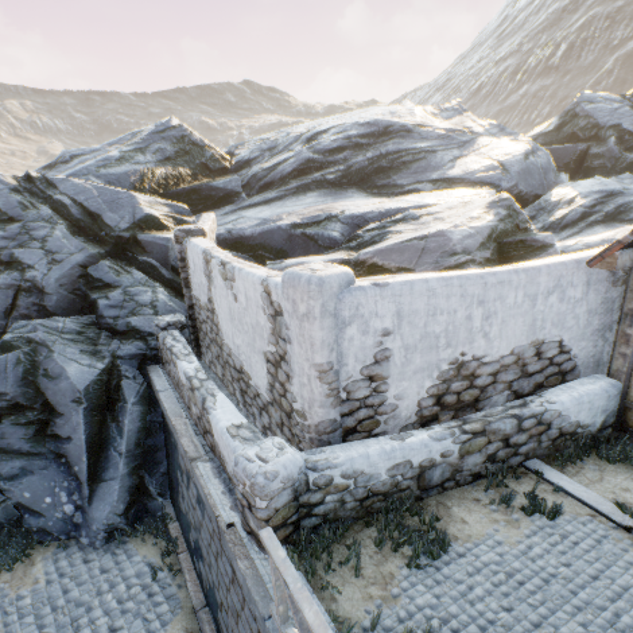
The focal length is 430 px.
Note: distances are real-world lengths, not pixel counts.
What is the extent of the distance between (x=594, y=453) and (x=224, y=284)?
6723mm

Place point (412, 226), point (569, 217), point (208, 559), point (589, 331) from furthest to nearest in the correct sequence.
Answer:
point (569, 217)
point (412, 226)
point (208, 559)
point (589, 331)

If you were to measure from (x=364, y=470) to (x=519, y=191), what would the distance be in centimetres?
1460

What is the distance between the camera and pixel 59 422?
1007 cm

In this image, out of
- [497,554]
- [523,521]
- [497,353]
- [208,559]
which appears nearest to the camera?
[497,554]

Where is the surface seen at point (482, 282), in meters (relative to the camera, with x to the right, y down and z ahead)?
(2.25, -0.46, 5.79)

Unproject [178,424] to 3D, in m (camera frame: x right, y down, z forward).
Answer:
(-2.60, 2.06, 8.12)

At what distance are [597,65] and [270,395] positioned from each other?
96.2 metres

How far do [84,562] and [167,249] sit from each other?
25.8ft

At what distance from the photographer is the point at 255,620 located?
5.44 meters

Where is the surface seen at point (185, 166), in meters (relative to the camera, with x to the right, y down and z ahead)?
(-5.66, -6.47, 19.12)

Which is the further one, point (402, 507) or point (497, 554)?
point (402, 507)

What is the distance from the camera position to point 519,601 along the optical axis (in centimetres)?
439

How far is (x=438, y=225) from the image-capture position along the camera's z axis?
10.3 m

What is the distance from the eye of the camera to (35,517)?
983 centimetres

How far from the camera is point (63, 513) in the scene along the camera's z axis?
32.5 ft

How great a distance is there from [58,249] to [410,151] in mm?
14118

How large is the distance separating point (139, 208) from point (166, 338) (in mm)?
5272

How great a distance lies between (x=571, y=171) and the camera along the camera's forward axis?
855 inches

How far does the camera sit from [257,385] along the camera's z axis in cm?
734

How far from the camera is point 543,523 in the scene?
5.35 metres

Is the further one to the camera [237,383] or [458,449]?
[237,383]

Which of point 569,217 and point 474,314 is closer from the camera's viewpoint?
point 474,314
